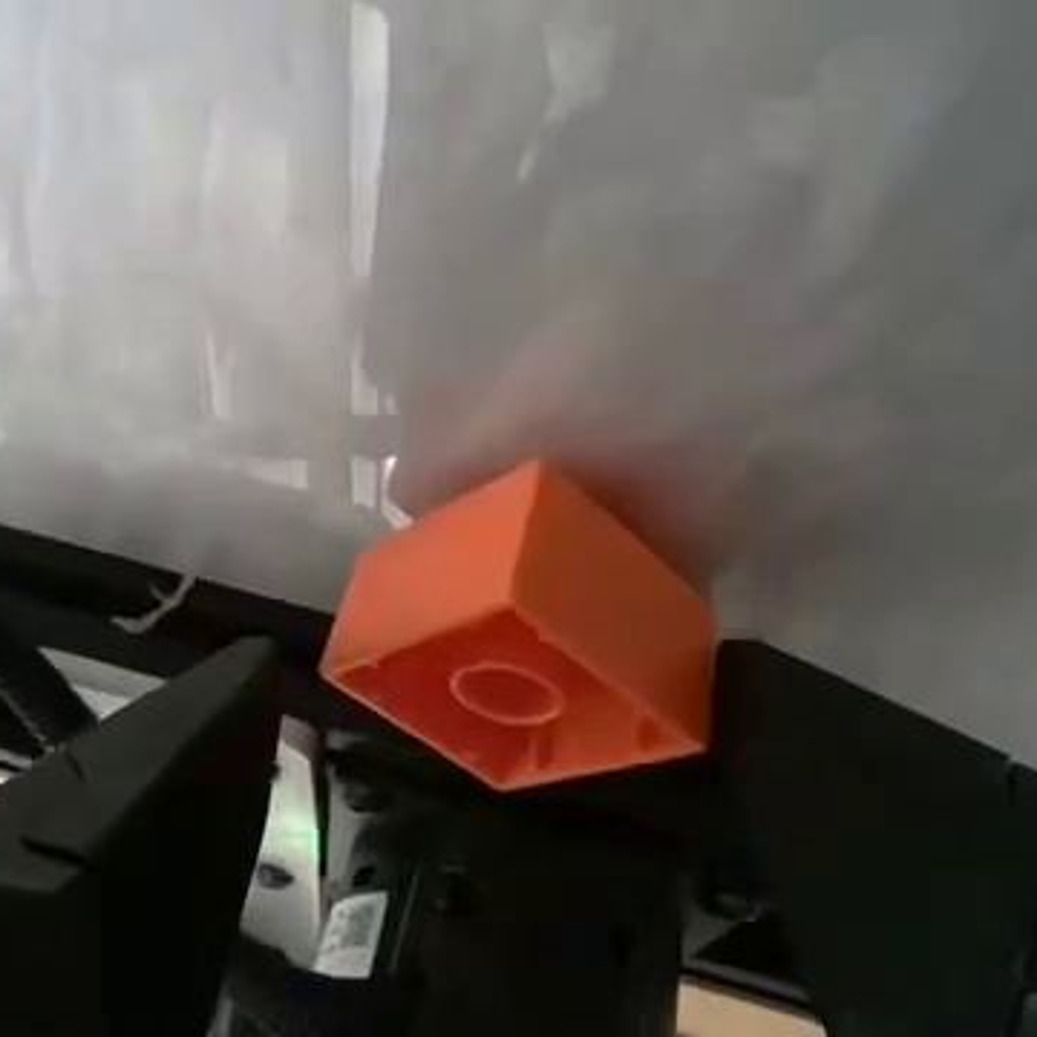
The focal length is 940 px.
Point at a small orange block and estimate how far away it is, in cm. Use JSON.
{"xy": [522, 643], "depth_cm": 9.9}
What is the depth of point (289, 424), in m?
0.116
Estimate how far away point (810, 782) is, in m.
0.084
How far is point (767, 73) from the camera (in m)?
0.070
